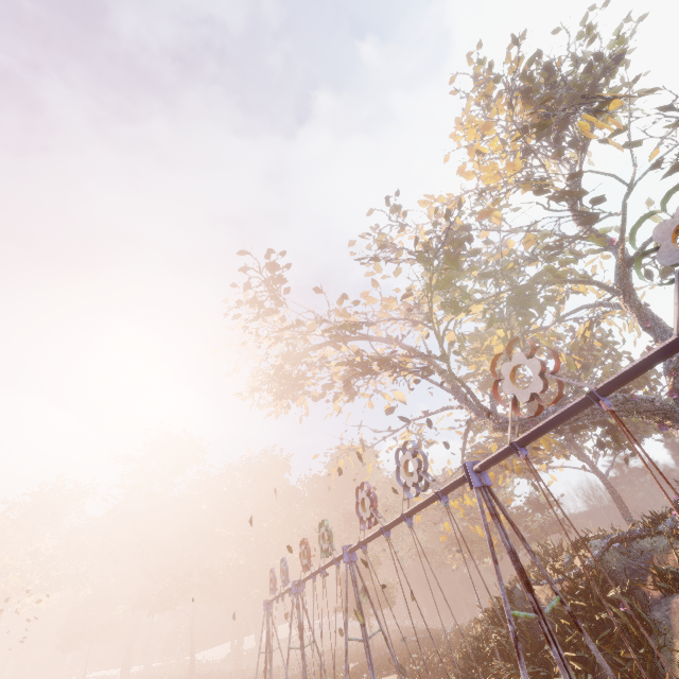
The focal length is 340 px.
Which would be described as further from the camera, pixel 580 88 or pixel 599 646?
pixel 580 88

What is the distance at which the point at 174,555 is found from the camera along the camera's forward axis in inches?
2231

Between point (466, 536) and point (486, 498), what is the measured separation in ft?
150

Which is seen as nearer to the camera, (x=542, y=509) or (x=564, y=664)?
(x=564, y=664)

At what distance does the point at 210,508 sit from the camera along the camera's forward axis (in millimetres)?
65625

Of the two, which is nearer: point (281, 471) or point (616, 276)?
point (616, 276)

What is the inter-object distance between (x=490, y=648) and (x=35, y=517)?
228 ft

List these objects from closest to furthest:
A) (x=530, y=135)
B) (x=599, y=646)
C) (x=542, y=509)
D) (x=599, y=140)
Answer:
(x=599, y=646)
(x=599, y=140)
(x=530, y=135)
(x=542, y=509)

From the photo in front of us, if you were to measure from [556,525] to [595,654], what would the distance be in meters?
47.7

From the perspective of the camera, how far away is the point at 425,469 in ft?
23.1

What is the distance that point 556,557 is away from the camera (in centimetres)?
1623

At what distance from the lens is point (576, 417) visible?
16156mm

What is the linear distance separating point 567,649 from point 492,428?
967 cm

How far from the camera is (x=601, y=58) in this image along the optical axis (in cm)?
1975

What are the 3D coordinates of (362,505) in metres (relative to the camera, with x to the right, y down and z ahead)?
(0.63, 4.56, 9.33)

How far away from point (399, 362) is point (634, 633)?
12.5 meters

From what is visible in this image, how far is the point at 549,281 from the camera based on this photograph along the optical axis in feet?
63.0

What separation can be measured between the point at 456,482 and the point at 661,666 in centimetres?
891

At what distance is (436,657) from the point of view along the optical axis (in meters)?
22.2

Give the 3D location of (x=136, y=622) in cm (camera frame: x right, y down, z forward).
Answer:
(-3521, 4901, 5884)

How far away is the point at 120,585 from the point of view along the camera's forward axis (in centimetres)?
6725

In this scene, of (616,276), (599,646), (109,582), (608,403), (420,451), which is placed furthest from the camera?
(109,582)

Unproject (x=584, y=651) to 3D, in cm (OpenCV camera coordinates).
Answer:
(749, 957, 1040)
